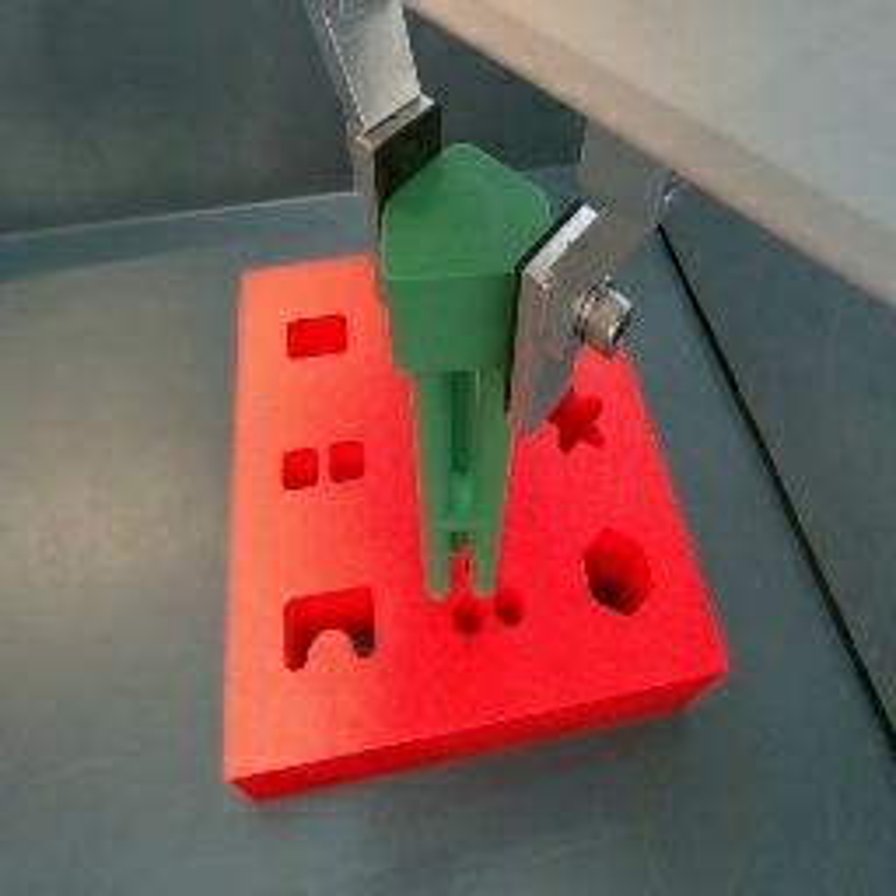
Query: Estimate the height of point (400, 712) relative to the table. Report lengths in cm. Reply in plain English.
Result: It's 5.0 centimeters up.
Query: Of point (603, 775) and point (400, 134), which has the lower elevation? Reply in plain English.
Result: It's point (603, 775).
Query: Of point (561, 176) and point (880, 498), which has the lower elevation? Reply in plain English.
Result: It's point (561, 176).
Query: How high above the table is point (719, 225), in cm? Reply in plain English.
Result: It's 3.9 centimeters up.
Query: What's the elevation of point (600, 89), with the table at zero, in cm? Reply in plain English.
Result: It's 25.5 centimeters up.
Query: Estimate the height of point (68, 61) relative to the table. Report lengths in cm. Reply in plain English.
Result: It's 9.2 centimeters up.
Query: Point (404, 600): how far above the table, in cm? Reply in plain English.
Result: Its height is 5.0 centimeters.
